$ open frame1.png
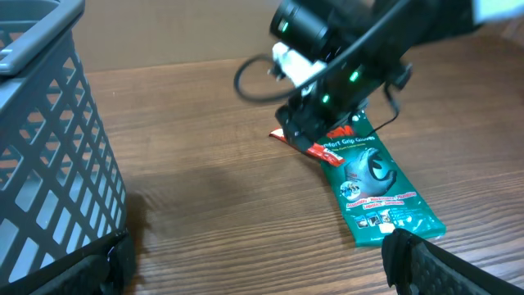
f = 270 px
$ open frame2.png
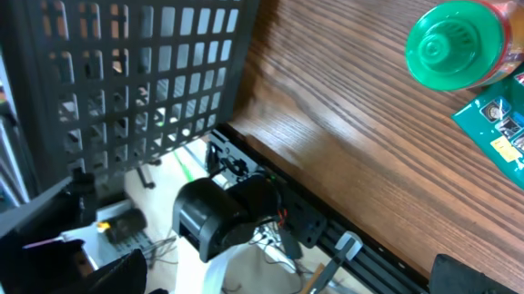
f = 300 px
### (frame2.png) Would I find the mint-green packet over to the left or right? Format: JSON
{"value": "right"}

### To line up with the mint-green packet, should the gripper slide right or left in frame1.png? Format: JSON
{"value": "right"}

